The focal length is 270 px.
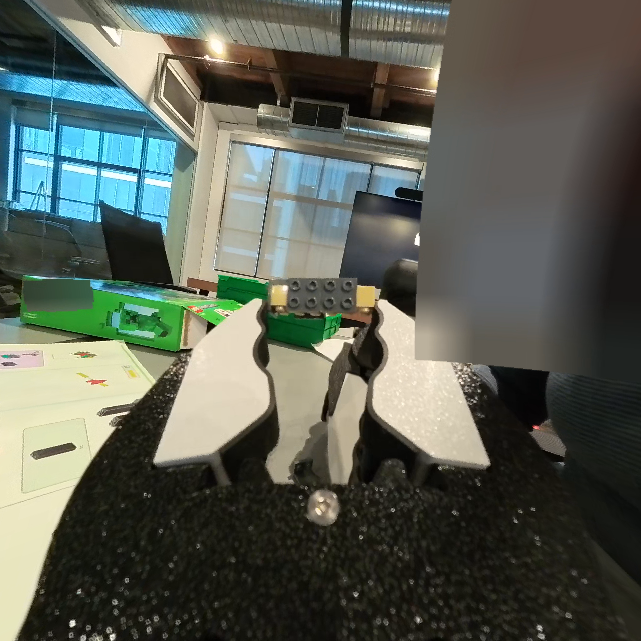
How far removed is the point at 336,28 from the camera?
2.027 m

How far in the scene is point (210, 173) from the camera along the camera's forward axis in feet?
13.588

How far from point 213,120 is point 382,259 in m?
3.410

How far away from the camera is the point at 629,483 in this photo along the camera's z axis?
21.3 centimetres

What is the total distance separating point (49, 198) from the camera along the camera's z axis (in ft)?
12.745

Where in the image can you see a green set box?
(104,312)

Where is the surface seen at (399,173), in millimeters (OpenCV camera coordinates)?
(1207, -2263, 4130)

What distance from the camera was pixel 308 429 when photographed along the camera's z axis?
0.281m

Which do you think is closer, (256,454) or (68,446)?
(256,454)

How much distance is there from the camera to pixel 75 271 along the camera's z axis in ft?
10.590

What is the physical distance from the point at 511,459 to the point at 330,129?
3.917 meters

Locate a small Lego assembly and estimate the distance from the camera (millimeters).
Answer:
[321,294], 123 millimeters

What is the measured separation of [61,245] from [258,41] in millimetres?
3131

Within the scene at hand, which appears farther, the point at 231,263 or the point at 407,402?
the point at 231,263

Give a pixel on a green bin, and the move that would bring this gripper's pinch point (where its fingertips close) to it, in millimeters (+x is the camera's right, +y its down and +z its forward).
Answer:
(301,328), offset (-43, 27, 482)

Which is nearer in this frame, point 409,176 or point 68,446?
point 68,446

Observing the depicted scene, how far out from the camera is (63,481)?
162 millimetres

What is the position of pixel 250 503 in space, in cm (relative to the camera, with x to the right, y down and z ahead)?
(-1.3, 3.4, 5.0)

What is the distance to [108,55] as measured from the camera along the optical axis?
2.483 m

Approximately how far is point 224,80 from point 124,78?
58.77 inches
